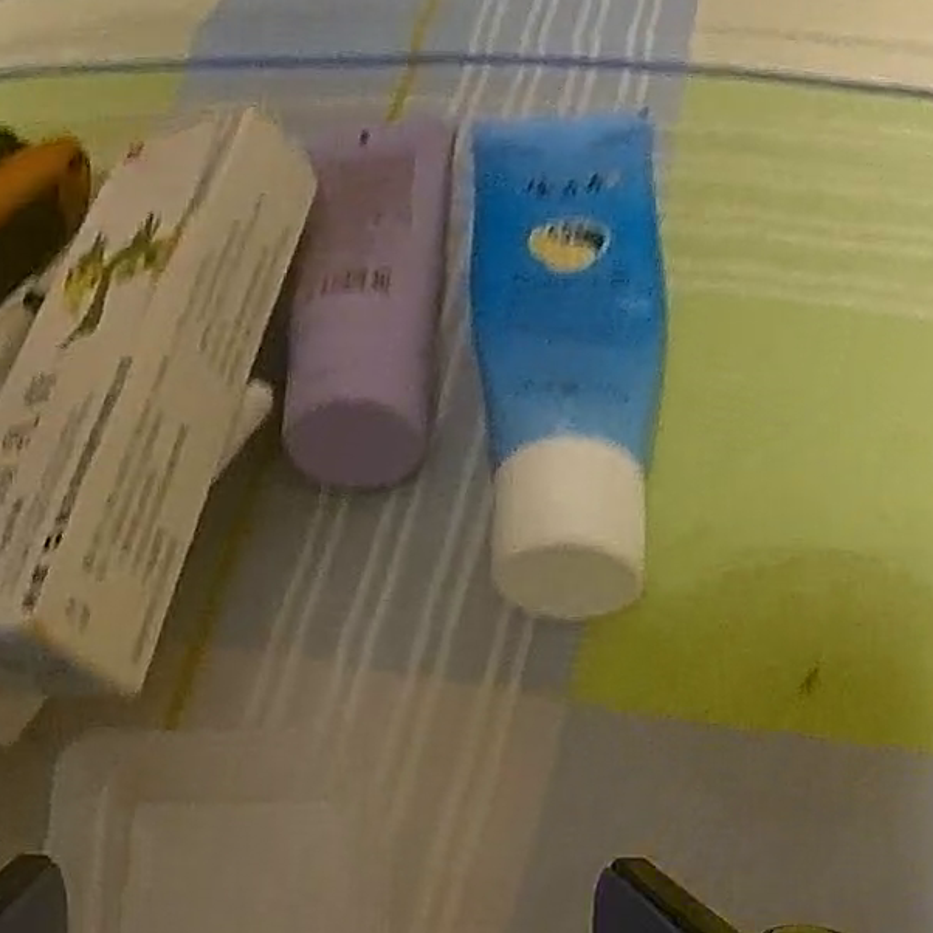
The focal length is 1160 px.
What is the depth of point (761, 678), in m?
0.203
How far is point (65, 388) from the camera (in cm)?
20.8
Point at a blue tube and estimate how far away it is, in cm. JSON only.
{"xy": [568, 368], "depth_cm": 21.6}
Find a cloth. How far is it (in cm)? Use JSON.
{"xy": [924, 399], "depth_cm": 21.6}
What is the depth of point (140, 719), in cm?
23.2
